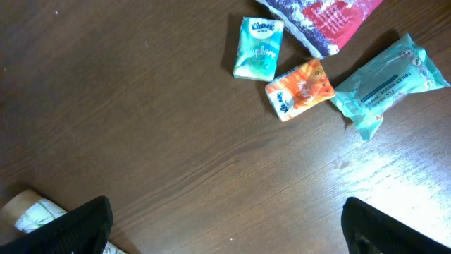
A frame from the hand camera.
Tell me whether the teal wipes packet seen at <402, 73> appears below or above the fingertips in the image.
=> above
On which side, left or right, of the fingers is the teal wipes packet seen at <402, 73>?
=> right
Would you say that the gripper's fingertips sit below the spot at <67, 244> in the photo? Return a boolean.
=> false
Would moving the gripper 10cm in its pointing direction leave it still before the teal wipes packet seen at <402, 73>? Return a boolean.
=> true
